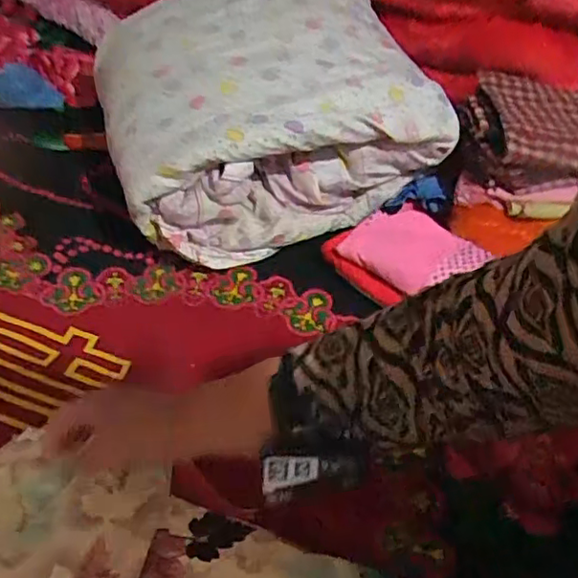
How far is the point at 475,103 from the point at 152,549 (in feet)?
1.987

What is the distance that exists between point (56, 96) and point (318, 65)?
557 mm

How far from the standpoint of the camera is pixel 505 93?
781 mm

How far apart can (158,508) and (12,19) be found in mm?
976

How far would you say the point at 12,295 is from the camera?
0.745 metres

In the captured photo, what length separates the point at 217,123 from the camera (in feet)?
2.332

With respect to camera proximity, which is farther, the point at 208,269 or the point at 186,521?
the point at 208,269

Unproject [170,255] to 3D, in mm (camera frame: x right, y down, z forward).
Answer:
(-149, -42, 786)

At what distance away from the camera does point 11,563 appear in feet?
1.736

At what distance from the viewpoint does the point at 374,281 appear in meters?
0.720

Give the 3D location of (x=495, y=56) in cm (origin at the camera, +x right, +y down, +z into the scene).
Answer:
(32.6, -36.6, 97.7)

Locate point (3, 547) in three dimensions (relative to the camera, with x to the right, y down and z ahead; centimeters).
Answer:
(-25.0, 22.7, 53.9)

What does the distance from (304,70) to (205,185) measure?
0.583 feet

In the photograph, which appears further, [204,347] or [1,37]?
[1,37]

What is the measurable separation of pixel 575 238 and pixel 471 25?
0.763 metres

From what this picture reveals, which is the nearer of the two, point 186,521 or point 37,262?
point 186,521

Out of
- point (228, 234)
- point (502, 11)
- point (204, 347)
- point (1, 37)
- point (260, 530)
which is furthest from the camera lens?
point (1, 37)

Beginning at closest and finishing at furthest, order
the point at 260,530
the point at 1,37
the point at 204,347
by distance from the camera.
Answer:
the point at 260,530 → the point at 204,347 → the point at 1,37

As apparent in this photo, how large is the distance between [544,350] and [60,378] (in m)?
0.529

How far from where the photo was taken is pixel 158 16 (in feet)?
2.784

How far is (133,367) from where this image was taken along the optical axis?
2.254ft

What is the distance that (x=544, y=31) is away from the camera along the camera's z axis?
979mm

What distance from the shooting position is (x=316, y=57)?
0.735 meters
